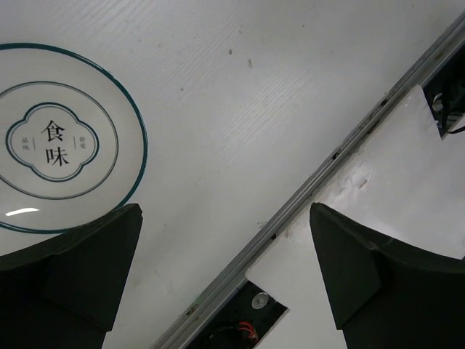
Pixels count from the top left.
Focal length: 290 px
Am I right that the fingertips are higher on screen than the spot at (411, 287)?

Yes.

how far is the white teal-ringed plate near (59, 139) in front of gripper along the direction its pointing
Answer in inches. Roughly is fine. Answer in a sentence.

In the gripper's forward direction, the gap from the tips to the white teal-ringed plate near (59, 139) measures 5 inches.

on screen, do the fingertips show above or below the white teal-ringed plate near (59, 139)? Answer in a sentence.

In the picture, the fingertips are below the white teal-ringed plate near (59, 139).

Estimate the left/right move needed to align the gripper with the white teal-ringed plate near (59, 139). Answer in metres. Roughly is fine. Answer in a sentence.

The TCP must translate sideways to align with the white teal-ringed plate near (59, 139), by 0.17 metres to the left.

